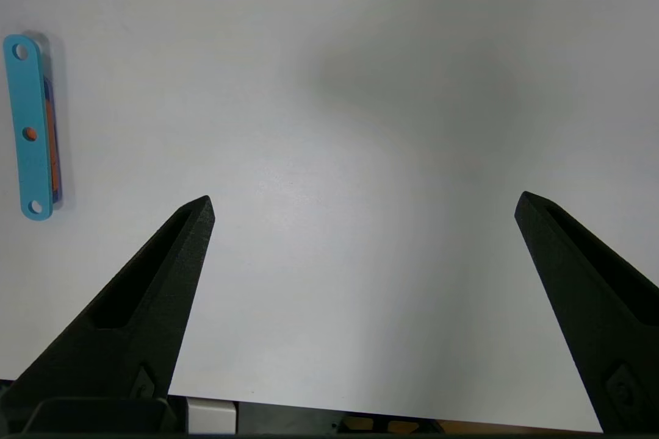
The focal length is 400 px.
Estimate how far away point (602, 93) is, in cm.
26.0
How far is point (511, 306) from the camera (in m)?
0.307
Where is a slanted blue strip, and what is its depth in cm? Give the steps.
Position in the image: (24, 69)
Edges: (20, 35), (41, 220)
Span in pixels = √((41 − 20)² + (220 − 35)²) = 186 px
True span ≈ 11.7 cm
Depth = focal length × true span / span in pixels = 400 × 11.7 / 186 = 25.2 cm
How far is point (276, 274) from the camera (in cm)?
29.8
